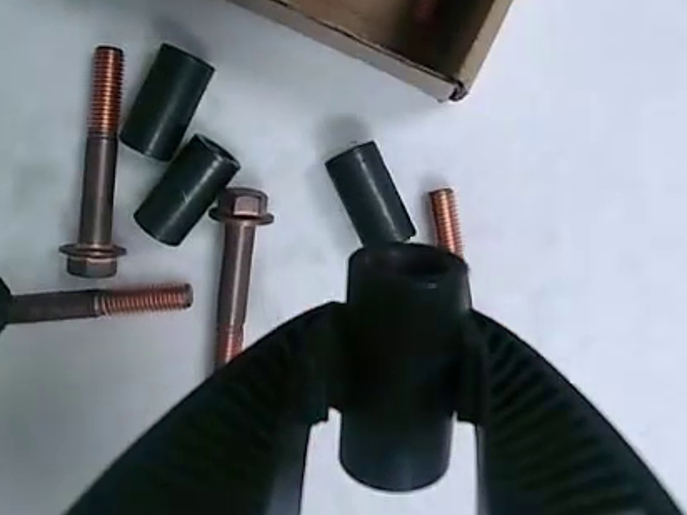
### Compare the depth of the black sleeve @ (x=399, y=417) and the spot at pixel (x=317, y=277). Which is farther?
The spot at pixel (x=317, y=277)

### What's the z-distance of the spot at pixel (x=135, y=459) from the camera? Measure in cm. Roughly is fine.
10 cm

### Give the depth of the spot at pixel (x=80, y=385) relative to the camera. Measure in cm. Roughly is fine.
27 cm

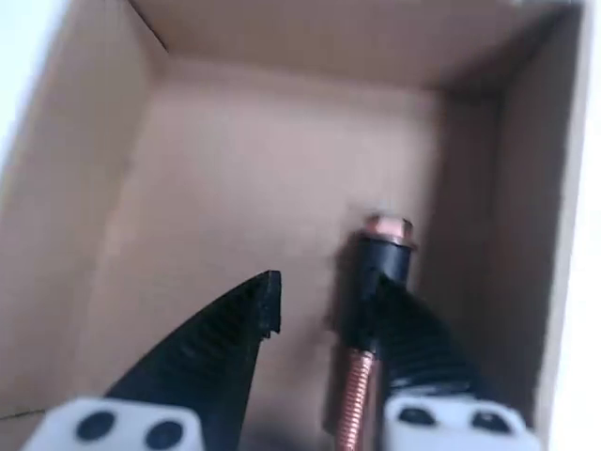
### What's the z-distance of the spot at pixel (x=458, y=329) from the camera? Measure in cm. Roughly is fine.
15 cm

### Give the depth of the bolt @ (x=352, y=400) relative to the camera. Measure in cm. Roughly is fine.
14 cm

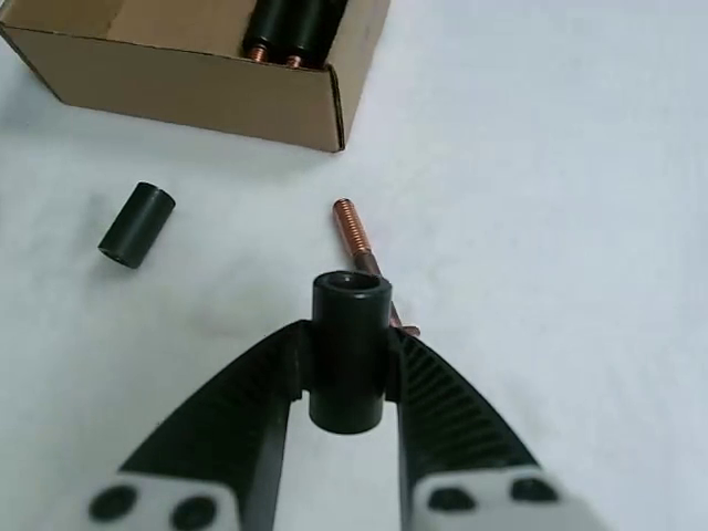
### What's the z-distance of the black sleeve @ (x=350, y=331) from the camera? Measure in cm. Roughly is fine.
12 cm

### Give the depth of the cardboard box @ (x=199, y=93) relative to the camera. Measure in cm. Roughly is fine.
22 cm

